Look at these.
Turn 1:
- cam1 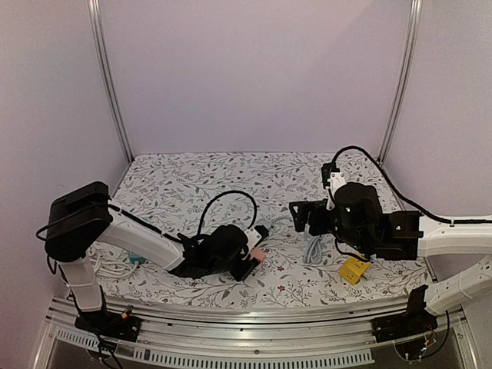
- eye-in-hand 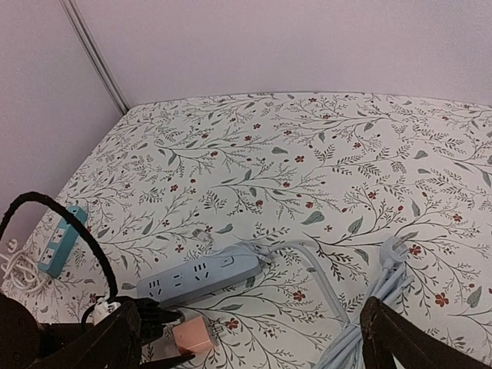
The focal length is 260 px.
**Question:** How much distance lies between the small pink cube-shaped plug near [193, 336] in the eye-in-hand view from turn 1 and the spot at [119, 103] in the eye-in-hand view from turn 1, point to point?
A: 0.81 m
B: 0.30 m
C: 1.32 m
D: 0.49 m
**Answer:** A

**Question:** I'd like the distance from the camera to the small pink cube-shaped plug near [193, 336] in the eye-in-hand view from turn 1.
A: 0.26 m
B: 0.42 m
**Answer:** A

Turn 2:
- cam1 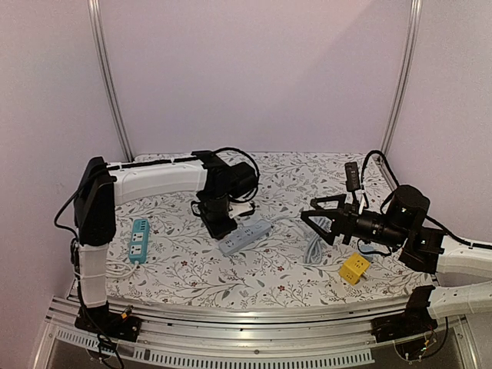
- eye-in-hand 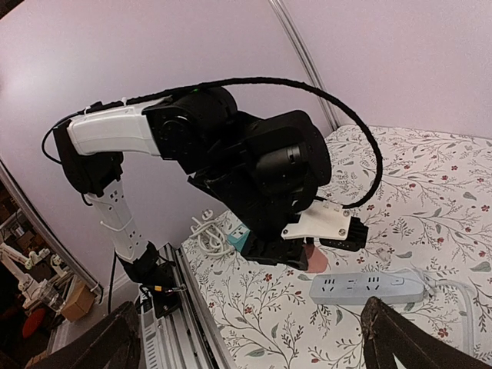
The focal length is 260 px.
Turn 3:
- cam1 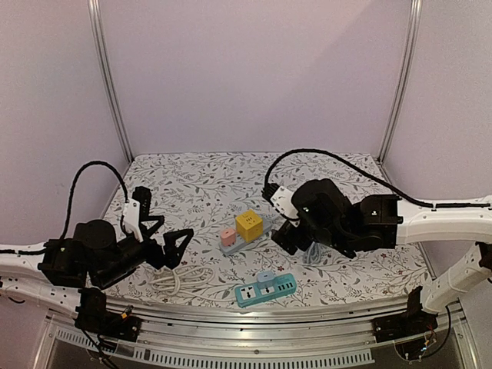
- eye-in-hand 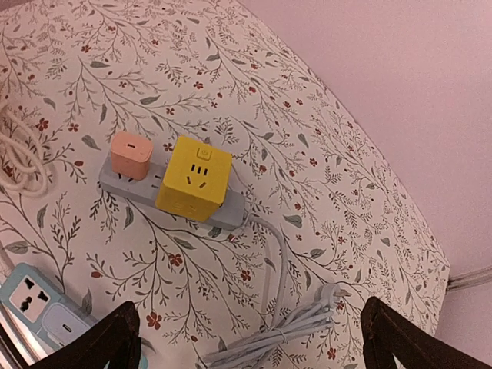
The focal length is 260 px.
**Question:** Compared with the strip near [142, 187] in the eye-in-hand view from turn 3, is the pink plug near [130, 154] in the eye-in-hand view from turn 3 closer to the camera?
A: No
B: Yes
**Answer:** B

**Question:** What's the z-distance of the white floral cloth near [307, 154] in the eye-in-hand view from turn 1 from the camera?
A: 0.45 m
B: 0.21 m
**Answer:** A

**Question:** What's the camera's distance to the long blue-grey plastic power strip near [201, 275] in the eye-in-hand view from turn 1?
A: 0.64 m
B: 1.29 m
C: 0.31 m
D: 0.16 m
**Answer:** C

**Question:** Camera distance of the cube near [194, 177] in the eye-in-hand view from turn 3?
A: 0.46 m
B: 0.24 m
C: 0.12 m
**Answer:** B

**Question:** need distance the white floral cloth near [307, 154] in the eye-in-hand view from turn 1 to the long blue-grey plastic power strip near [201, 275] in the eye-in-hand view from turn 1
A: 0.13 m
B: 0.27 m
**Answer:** B

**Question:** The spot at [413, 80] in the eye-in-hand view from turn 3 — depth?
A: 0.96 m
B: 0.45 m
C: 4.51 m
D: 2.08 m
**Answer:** B

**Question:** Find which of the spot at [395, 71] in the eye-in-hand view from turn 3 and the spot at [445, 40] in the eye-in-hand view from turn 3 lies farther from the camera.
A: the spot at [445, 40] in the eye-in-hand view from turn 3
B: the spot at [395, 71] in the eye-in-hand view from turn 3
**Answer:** B

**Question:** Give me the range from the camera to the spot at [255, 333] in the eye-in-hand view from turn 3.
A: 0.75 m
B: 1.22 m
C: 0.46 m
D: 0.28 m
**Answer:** D

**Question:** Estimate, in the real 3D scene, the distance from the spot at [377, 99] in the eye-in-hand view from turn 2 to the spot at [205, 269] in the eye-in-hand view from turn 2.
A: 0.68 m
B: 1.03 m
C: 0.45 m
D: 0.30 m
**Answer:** A

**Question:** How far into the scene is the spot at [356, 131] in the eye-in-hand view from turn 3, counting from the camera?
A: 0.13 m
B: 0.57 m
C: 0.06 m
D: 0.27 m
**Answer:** B

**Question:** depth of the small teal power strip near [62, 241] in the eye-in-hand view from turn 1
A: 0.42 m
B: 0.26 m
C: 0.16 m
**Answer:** A

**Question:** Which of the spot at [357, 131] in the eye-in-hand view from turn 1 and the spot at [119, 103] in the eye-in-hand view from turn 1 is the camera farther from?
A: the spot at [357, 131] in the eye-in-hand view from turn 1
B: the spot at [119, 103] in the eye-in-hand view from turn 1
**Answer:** B

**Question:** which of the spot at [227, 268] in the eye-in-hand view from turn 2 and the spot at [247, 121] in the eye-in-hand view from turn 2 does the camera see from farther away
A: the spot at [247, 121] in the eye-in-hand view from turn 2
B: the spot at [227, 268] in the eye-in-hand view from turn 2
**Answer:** B

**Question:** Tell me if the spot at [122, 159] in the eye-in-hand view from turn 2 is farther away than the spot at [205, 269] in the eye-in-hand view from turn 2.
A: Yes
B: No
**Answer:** B

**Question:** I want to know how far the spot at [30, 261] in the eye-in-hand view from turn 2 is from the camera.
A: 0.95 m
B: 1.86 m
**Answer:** A

